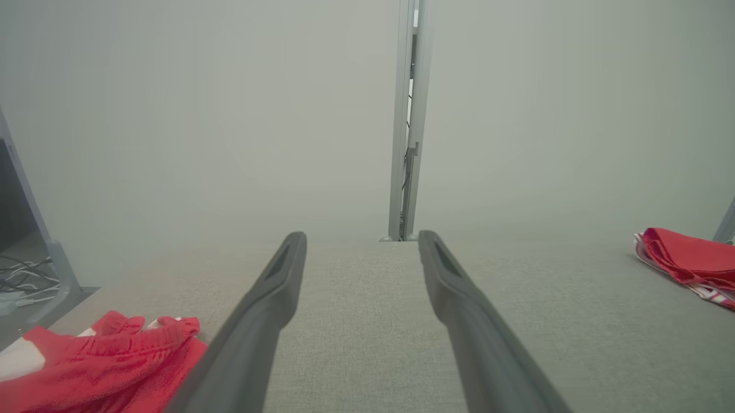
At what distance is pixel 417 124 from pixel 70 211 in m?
0.94

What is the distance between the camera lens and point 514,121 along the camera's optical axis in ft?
2.25

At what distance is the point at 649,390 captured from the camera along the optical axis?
0.23m

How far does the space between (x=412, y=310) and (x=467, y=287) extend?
0.25m

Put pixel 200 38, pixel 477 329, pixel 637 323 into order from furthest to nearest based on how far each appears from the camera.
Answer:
pixel 200 38 → pixel 637 323 → pixel 477 329

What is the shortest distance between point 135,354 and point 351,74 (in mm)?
624

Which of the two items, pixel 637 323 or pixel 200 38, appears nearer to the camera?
pixel 637 323

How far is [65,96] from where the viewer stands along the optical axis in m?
0.60

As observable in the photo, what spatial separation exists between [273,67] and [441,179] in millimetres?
483

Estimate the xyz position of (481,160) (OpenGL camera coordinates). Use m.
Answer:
(0.292, 0.154, -0.725)

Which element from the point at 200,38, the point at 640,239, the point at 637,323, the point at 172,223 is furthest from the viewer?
the point at 172,223

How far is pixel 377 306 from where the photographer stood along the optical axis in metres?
0.32

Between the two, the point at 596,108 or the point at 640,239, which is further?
the point at 596,108

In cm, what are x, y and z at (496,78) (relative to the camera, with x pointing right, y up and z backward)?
(30.1, 33.4, -65.0)

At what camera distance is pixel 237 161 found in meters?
0.69

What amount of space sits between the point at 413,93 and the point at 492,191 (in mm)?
333

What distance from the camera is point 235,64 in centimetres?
60.6

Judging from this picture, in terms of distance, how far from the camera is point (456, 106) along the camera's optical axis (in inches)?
26.57

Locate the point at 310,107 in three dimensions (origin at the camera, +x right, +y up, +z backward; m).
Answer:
(-0.135, 0.263, -0.651)

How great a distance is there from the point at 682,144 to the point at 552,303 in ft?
2.54

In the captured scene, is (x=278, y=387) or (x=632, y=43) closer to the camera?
(x=278, y=387)

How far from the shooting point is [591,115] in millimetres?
678

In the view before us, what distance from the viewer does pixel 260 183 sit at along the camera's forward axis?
2.337ft
